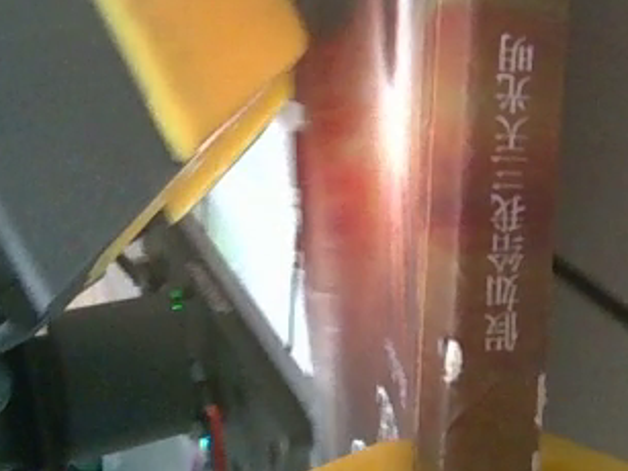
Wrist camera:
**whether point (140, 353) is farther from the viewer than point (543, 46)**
Yes

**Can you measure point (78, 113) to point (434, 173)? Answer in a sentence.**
The Euclidean distance from point (78, 113) to point (434, 173) measures 9 cm.

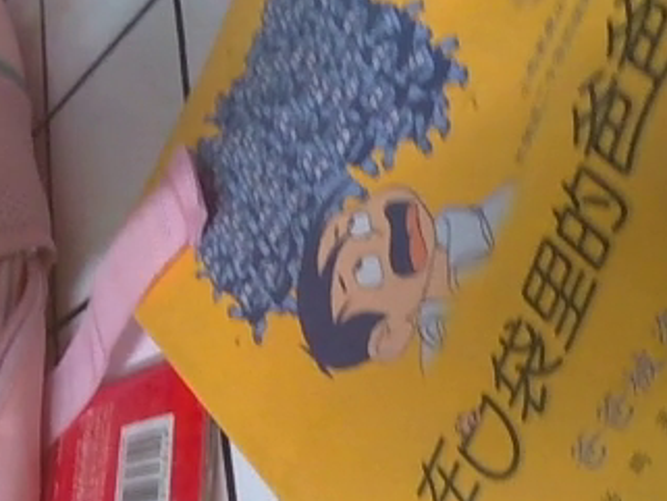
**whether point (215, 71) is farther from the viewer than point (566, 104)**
Yes

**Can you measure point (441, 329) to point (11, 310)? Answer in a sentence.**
The Euclidean distance from point (441, 329) to point (11, 310) measures 20 cm.

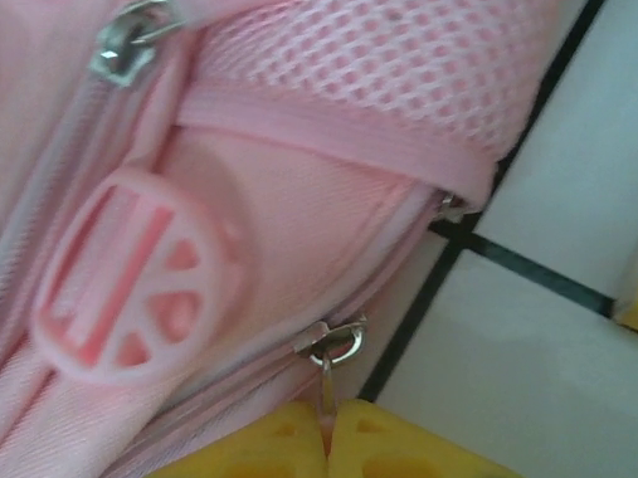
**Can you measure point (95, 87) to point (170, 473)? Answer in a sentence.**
The Euclidean distance from point (95, 87) to point (170, 473) measures 7 cm.

